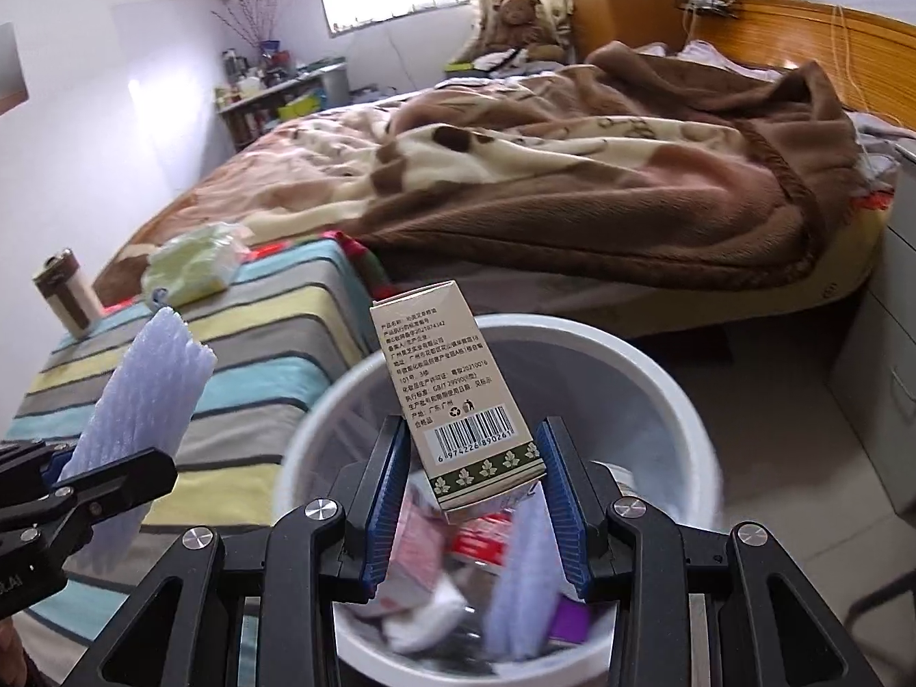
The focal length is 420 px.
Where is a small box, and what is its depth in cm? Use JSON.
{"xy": [472, 438], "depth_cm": 11.0}
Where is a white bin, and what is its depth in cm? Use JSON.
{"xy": [628, 416], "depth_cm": 25.2}
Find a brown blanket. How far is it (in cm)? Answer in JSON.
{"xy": [628, 166], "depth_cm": 62.3}
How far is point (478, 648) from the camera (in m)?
0.175
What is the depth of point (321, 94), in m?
2.024
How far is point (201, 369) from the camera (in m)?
0.136
